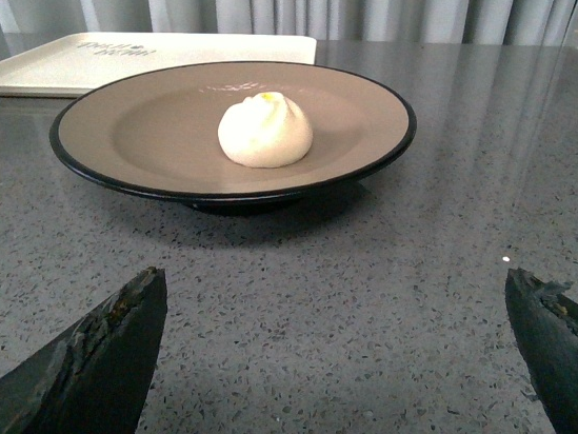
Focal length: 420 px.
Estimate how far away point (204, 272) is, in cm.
20.7
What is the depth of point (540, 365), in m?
0.087
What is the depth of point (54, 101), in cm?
42.3
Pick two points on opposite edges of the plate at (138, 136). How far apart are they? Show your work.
Physical span ~ 20.4 cm
Opposite edges: (53, 149), (415, 118)
Span in the image = sqrt((415 - 53)**2 + (149 - 118)**2) = 363 px
